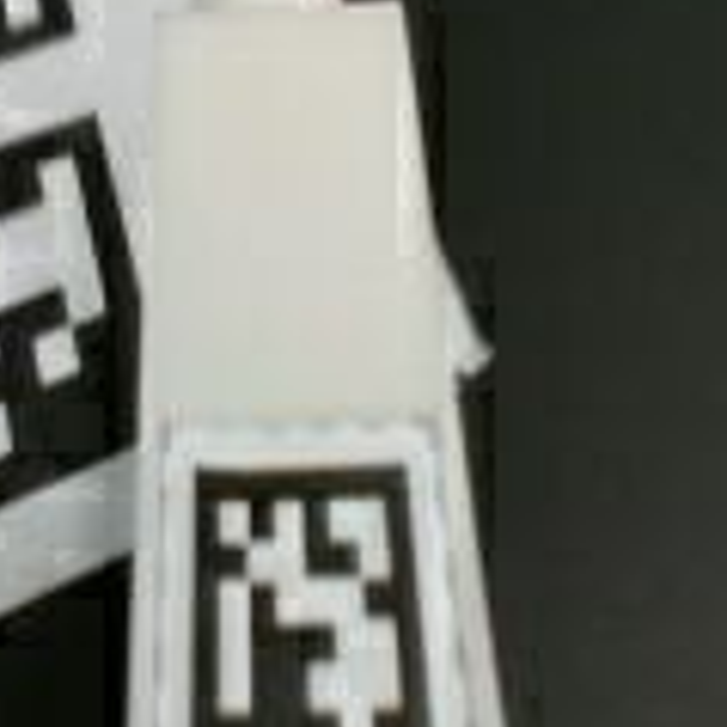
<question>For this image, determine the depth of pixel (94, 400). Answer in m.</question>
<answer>0.148 meters.</answer>
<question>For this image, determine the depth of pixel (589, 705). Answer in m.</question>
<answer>0.135 meters.</answer>
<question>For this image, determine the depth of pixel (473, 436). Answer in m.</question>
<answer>0.153 meters.</answer>
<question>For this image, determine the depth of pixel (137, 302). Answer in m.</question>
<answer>0.158 meters.</answer>
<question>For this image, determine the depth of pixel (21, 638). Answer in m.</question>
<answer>0.130 meters.</answer>
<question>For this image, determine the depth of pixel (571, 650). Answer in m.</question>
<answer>0.139 meters.</answer>
